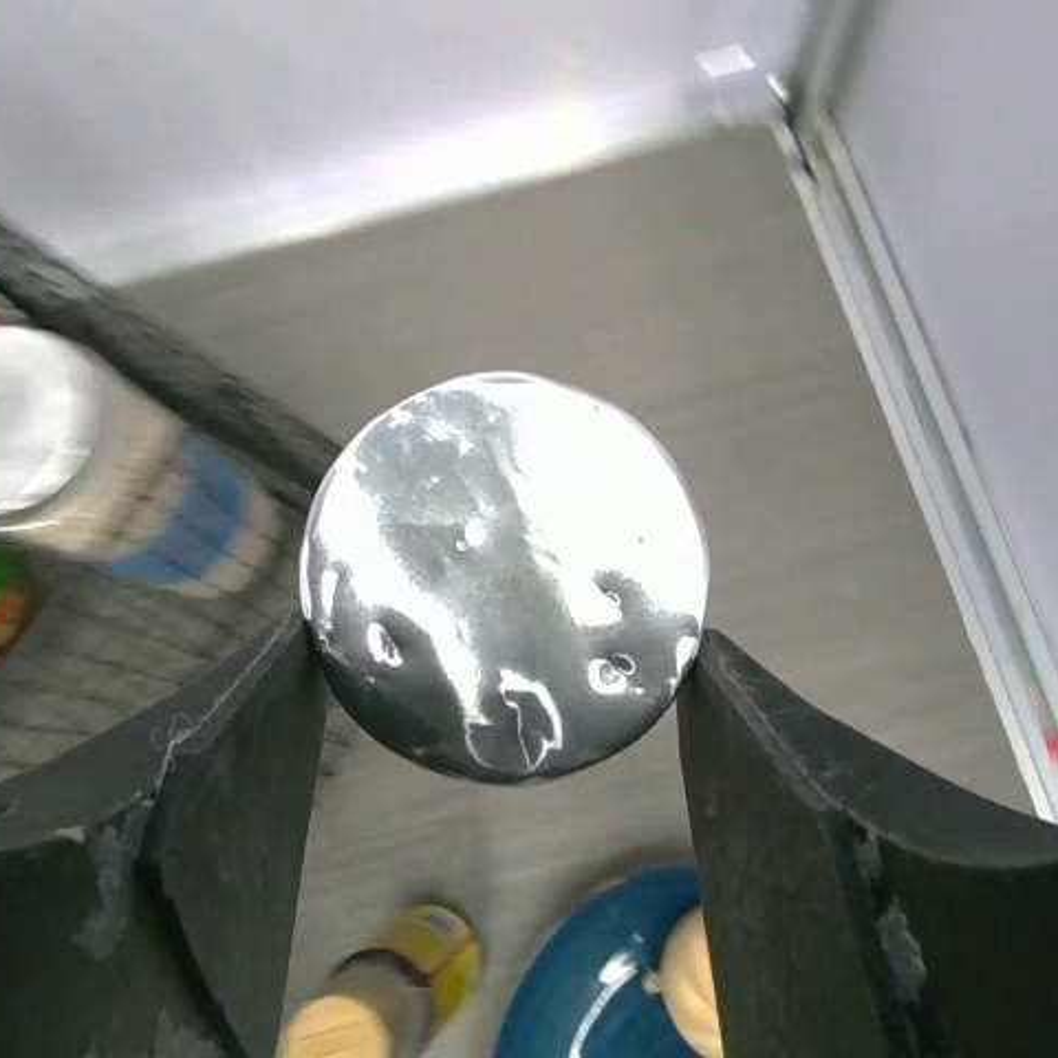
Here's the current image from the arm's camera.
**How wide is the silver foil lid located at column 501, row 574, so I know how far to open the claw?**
Just about 54 mm.

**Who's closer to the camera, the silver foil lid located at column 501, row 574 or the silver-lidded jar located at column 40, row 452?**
the silver foil lid

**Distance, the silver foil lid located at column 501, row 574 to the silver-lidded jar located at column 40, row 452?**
~188 mm

